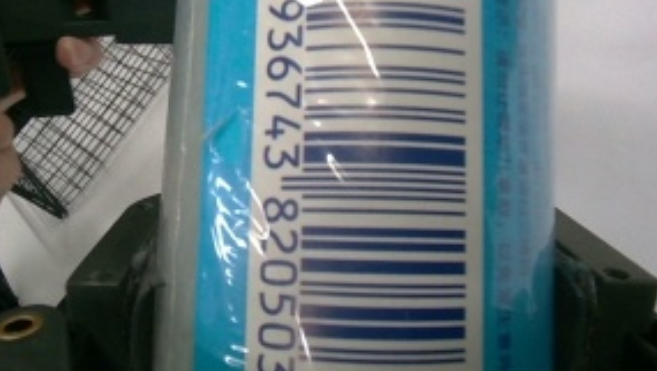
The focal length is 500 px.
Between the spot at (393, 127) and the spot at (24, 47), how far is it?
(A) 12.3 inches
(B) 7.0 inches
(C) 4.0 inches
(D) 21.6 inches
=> B
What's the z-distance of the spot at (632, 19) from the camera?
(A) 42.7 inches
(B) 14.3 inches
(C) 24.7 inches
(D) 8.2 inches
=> D
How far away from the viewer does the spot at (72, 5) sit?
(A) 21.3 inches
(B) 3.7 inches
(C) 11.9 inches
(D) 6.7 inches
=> D
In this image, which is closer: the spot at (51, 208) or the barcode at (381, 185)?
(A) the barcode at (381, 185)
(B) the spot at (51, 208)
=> A
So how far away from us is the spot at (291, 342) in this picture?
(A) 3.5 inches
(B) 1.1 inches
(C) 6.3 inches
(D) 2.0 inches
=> D
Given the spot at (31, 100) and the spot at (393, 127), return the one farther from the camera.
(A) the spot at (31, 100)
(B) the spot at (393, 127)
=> A
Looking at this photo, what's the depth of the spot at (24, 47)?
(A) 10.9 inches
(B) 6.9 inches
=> B
